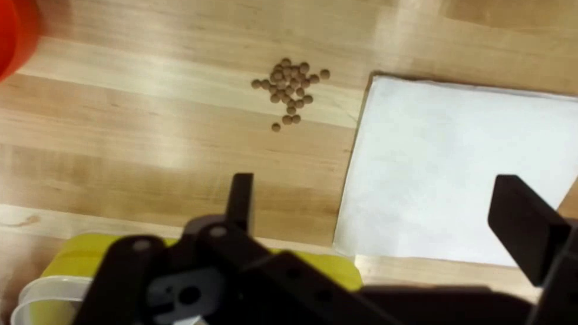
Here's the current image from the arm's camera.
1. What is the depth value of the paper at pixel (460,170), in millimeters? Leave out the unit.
303
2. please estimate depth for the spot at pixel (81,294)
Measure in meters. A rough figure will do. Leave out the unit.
0.28
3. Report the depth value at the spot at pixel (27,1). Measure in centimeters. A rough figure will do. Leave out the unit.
23
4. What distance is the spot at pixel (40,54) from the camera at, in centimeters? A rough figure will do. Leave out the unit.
26
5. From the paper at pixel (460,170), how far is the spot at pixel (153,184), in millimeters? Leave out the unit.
217
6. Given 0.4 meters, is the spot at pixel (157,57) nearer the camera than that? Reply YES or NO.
YES
